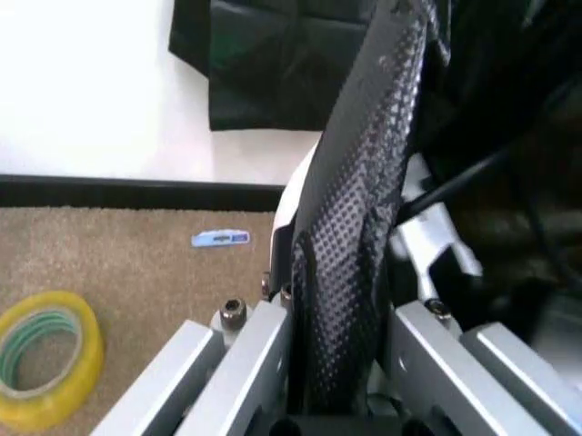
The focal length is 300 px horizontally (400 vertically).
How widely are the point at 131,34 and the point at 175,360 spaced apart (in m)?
0.411

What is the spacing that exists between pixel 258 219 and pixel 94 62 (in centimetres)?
33.4

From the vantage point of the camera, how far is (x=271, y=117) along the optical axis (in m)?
0.399

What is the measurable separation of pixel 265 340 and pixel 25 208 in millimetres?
599

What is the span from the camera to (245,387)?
0.065 metres

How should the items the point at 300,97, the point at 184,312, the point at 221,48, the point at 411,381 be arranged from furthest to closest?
the point at 184,312
the point at 300,97
the point at 221,48
the point at 411,381

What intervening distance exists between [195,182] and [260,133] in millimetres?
141

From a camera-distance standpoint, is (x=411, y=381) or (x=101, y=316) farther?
(x=101, y=316)

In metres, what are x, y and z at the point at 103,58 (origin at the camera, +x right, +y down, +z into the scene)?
(-0.250, -0.162, 0.387)

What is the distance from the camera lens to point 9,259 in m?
0.438

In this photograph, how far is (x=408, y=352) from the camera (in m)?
0.080

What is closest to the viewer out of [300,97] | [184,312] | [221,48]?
[221,48]

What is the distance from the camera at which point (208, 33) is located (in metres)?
0.355

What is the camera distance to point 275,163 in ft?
1.862

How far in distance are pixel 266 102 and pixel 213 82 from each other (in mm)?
72

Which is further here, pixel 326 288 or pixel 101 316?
pixel 101 316

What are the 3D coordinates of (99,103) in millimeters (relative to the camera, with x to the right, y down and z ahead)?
(-276, -127, 420)

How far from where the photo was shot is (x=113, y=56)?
1.275 feet

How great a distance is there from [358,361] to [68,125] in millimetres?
508

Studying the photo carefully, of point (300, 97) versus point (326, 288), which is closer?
point (326, 288)

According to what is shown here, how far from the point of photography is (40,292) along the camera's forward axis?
1.399 ft

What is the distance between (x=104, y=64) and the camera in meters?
0.391

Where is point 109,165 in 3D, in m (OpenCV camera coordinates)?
(-0.301, -0.068, 0.483)
